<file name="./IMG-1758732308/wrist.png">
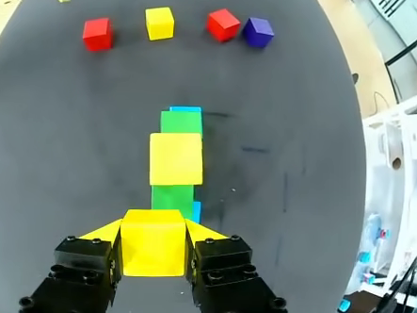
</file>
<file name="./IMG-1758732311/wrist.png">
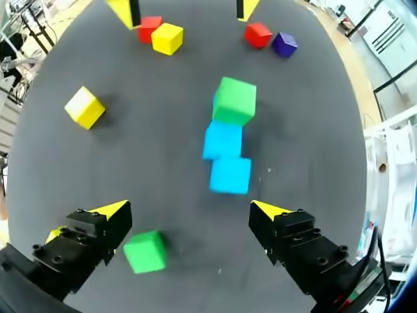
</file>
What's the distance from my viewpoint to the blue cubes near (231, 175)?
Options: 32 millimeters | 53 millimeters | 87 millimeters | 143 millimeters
143 millimeters
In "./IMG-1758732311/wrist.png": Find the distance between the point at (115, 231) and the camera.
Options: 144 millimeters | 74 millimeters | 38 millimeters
74 millimeters
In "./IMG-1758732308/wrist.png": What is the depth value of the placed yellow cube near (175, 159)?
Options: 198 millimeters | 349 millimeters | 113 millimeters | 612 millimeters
113 millimeters
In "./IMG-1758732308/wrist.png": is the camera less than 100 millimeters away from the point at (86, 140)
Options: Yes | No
No
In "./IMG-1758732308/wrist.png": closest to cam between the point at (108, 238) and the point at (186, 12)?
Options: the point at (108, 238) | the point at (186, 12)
the point at (108, 238)
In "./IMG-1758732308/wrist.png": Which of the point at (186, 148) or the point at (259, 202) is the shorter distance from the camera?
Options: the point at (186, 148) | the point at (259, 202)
the point at (186, 148)
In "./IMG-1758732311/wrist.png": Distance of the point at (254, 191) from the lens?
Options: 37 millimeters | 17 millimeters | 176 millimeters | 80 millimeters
176 millimeters
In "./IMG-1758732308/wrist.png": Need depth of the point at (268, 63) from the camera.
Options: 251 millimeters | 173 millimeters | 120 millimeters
251 millimeters
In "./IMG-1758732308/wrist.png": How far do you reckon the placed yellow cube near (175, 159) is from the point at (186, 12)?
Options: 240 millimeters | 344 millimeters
240 millimeters
